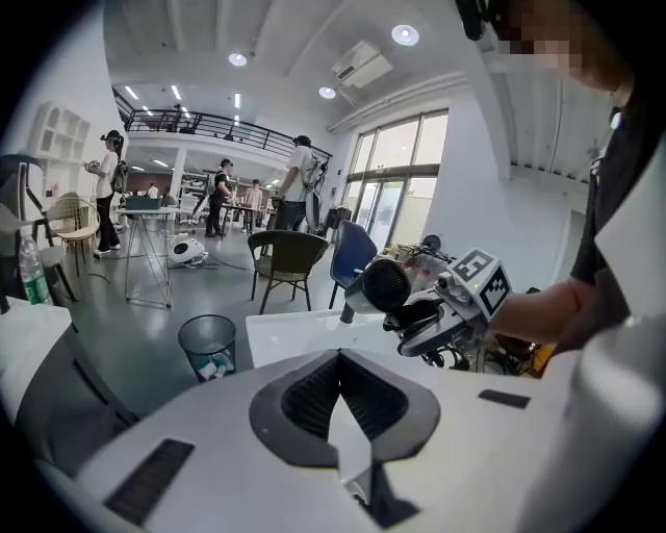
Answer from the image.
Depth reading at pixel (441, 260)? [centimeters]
203.5 centimetres
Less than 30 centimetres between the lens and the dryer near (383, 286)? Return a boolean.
true
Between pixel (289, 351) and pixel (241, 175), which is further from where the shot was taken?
pixel (241, 175)
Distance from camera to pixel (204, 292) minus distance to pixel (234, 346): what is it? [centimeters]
58.0 centimetres
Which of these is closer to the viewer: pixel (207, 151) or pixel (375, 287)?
pixel (375, 287)
